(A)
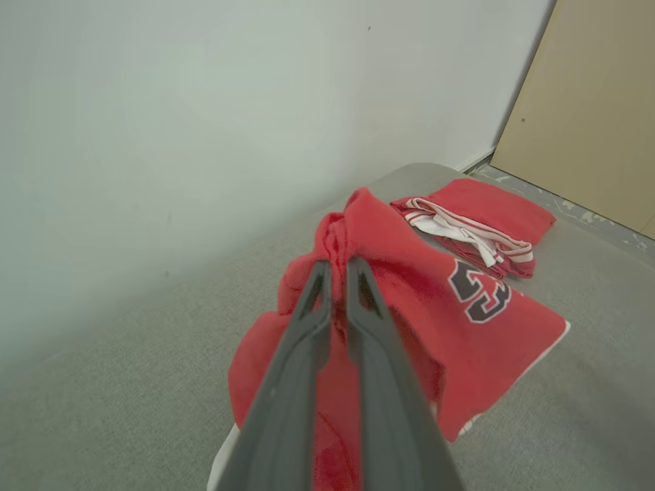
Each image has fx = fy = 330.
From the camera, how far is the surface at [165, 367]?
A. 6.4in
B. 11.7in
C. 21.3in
B
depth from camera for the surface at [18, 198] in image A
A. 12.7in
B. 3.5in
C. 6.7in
A
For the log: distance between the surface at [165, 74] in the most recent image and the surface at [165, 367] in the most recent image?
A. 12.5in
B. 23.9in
A
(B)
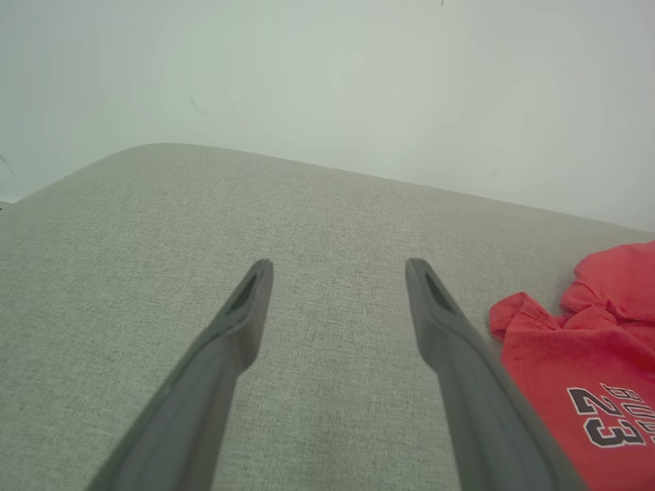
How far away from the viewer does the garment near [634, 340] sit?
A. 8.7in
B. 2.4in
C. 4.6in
A
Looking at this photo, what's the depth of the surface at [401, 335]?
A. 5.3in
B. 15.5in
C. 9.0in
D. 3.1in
C
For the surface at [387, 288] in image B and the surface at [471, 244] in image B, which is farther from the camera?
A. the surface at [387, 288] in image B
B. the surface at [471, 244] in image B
B
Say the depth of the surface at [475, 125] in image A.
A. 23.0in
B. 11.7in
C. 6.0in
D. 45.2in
D
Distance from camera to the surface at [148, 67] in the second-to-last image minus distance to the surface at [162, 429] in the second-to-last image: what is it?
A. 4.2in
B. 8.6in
A
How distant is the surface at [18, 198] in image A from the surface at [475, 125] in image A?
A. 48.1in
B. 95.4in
A
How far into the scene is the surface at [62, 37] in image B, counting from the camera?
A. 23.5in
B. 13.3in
A
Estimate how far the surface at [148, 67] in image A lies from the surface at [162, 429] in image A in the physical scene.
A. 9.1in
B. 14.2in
B
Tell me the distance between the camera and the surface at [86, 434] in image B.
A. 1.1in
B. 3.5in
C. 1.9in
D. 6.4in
D
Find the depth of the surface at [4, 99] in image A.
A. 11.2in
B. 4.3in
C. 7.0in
A
